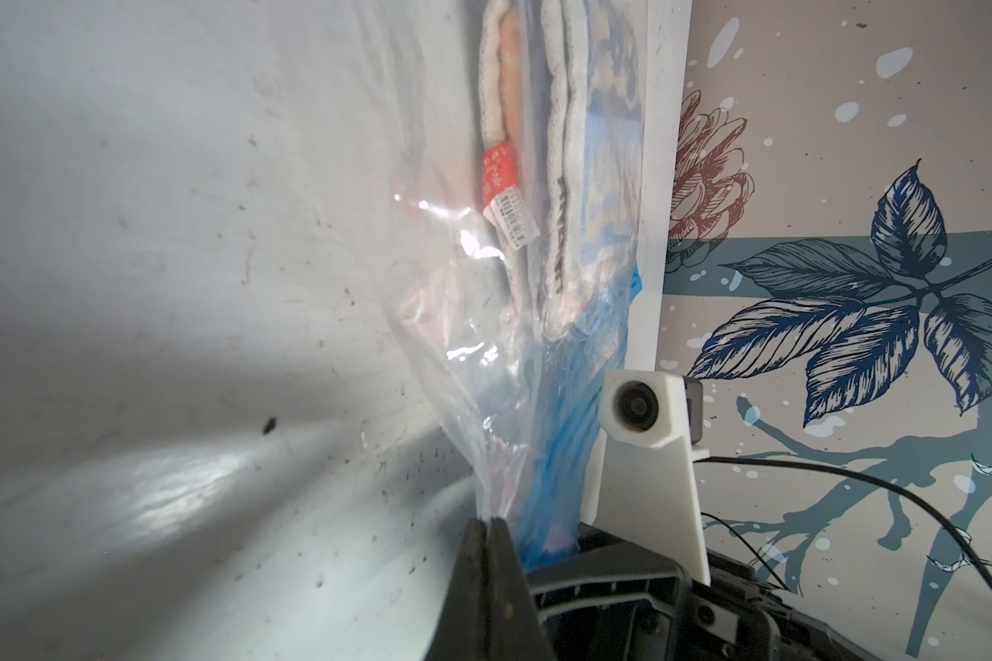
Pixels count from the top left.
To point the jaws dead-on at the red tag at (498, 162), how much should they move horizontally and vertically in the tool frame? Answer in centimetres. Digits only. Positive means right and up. 0.6, 7.6
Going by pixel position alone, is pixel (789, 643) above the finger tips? no
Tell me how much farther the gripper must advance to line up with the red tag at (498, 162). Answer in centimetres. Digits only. 8.6
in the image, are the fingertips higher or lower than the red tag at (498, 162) lower
